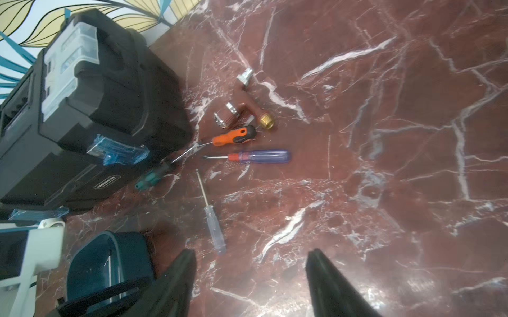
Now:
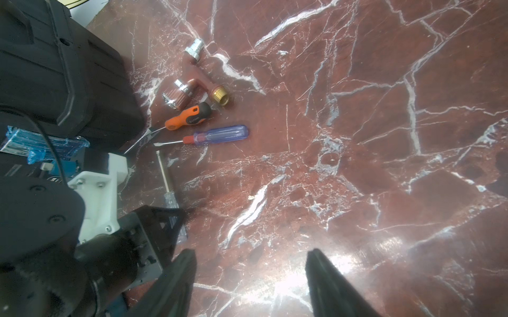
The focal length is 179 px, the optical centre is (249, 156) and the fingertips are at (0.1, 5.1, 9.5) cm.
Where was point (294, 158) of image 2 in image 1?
[333, 186]
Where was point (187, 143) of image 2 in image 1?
[231, 159]
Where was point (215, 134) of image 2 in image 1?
[259, 155]
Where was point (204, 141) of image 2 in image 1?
[247, 160]
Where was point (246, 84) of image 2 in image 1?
[291, 112]
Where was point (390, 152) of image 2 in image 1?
[436, 193]
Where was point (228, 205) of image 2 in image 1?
[265, 222]
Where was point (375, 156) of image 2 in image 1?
[418, 195]
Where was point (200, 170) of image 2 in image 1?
[240, 186]
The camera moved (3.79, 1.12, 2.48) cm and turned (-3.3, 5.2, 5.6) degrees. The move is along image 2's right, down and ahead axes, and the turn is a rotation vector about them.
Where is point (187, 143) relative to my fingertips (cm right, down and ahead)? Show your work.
Match in image 1: (231, 159)
Lens distortion: small
Without the rotation = (231, 159) rotated by (3.3, -5.2, -5.6) degrees = (214, 151)
Shift in x = 214 - 187 = 27 px
Pixels from centre = 214 - 249 = -35 px
Depth = (focal length * move right - pixels from centre * move ahead) / shift = (179 * 3.79 - (-35) * 2.48) / 27 = (678.41 - (-86.8)) / 27 = 765.21 / 27 = 28.3 cm
Right of the camera = (x - centre x) * depth / focal length = (187 - 249) * 28.3 / 179 = -9.8 cm
Down from the camera = (y - centre y) * depth / focal length = (143 - 156) * 28.3 / 179 = -2.1 cm
From the fingertips = (right, down, depth) - fingertips = (-9.8, -2.1, 28.3) - (0.1, 5.1, 9.5) = (-9.9, -7.2, 18.8) cm
Would closing now pinch that exact spot? no
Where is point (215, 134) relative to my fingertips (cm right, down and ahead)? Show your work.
Match in image 1: (259, 155)
Lens distortion: small
Without the rotation = (259, 155) rotated by (3.3, -5.2, -5.6) degrees = (242, 145)
Shift in x = 242 - 215 = 27 px
Pixels from centre = 242 - 249 = -7 px
Depth = (focal length * move right - pixels from centre * move ahead) / shift = (179 * 3.79 - (-7) * 2.48) / 27 = (678.41 - (-17.36)) / 27 = 695.77 / 27 = 25.8 cm
Right of the camera: about -4.9 cm
Down from the camera: about -2.9 cm
From the fingertips = (right, down, depth) - fingertips = (-4.9, -2.9, 25.8) - (0.1, 5.1, 9.5) = (-5.0, -8.0, 16.3) cm
Would closing now pinch that exact spot? no
